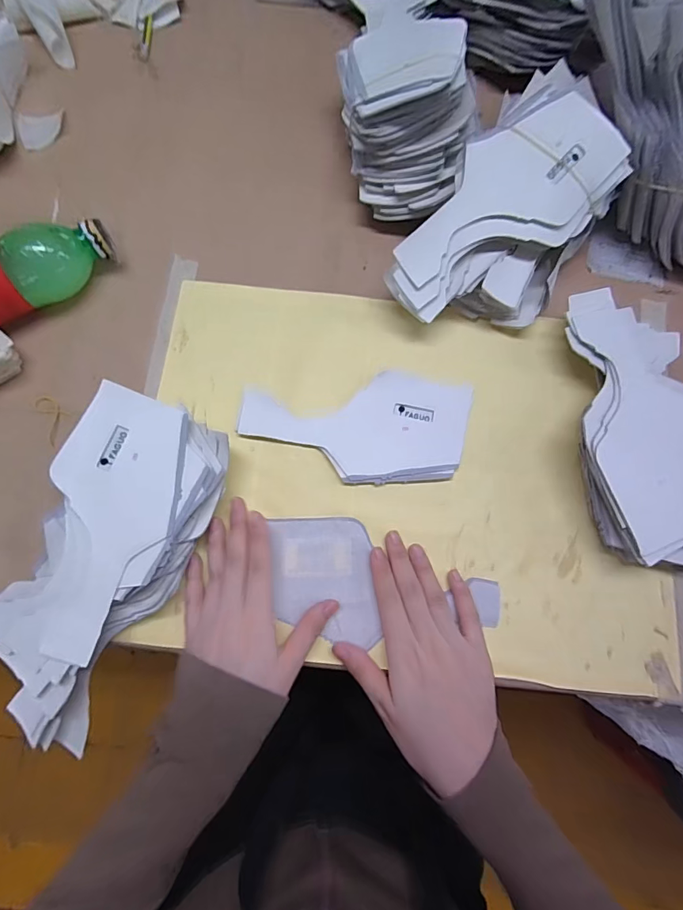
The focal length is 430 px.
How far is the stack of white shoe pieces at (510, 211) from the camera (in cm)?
36.8
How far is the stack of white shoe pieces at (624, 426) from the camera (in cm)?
35.6
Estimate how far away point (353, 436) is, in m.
0.365
